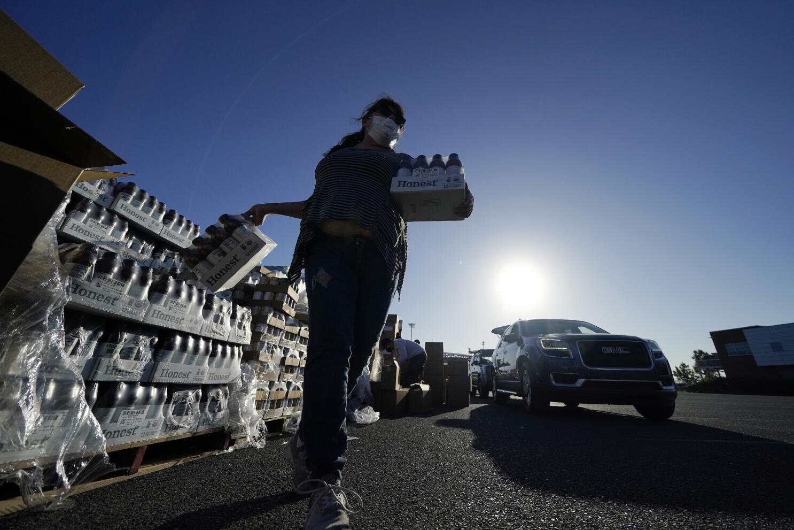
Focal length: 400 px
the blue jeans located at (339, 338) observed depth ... 5.3 feet
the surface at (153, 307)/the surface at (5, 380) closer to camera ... the surface at (5, 380)
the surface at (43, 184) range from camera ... 5.0 feet
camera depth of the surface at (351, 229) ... 5.7 feet
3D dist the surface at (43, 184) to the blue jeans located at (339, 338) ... 4.2 feet
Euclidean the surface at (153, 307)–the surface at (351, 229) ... 3.9 feet
